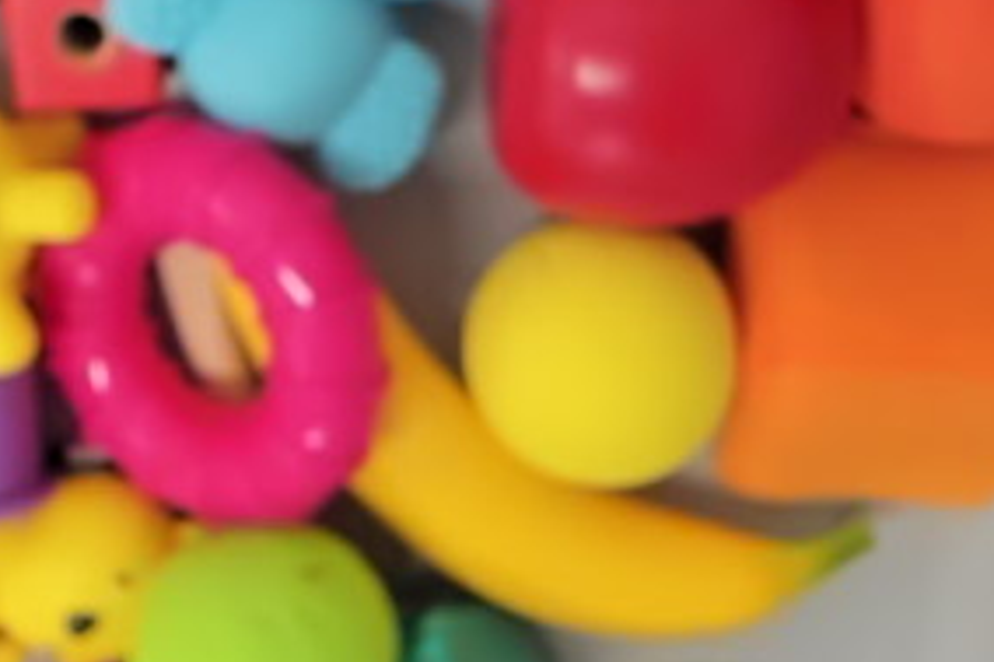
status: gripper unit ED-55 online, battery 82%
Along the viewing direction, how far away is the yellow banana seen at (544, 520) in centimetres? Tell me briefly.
Relative to the camera, the yellow banana seen at (544, 520) sits at a depth of 40.9cm.

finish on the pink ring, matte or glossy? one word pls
Glossy

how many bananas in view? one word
One

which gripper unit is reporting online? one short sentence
Gripper unit ED-55 is online.

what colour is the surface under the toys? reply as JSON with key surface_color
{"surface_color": "grey"}

